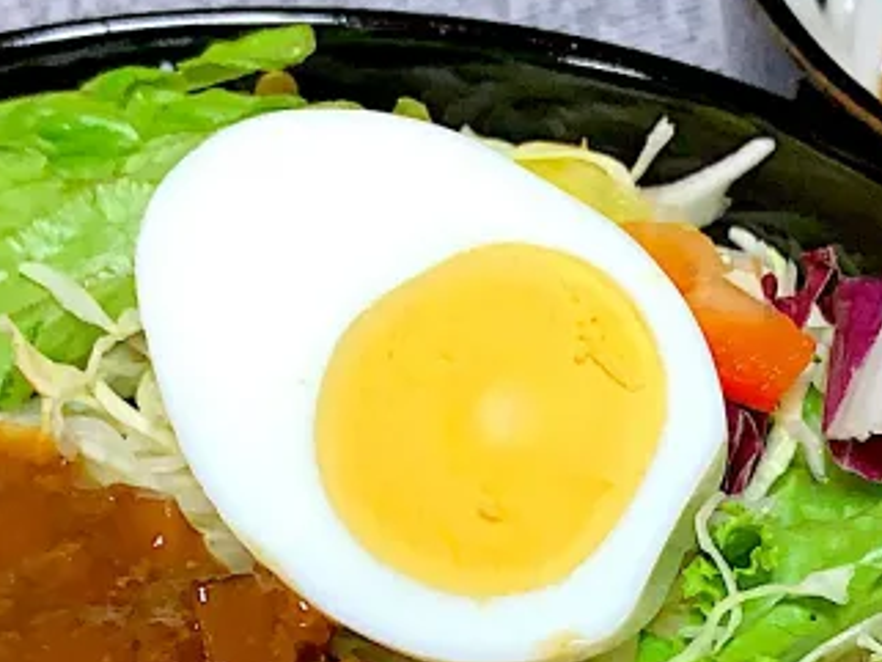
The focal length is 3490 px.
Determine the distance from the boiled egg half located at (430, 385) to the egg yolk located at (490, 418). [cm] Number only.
0.6
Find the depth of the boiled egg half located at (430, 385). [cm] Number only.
29.3
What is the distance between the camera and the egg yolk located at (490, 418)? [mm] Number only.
291
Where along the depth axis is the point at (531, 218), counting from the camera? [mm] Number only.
300
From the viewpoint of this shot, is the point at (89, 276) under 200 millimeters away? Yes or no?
No
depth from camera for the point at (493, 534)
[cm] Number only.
28.9
